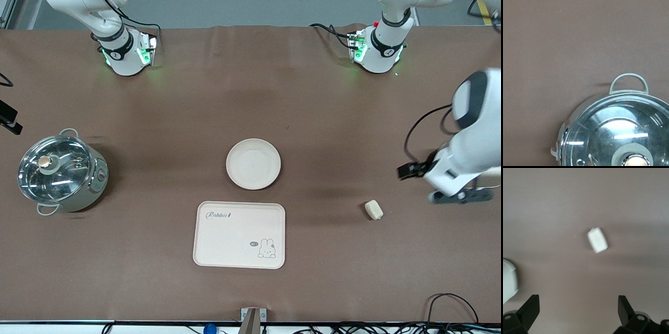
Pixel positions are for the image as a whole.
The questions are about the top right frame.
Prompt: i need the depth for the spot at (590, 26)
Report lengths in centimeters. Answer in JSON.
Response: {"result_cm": 64}

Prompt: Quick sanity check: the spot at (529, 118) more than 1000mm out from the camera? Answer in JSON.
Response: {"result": false}

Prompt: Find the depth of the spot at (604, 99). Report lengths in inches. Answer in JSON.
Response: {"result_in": 20}

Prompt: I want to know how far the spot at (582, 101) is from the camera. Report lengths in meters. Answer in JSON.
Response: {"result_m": 0.63}

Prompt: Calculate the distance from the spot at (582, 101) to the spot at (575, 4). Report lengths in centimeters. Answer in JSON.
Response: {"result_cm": 22}

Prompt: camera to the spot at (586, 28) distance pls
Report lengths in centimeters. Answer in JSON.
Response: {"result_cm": 64}

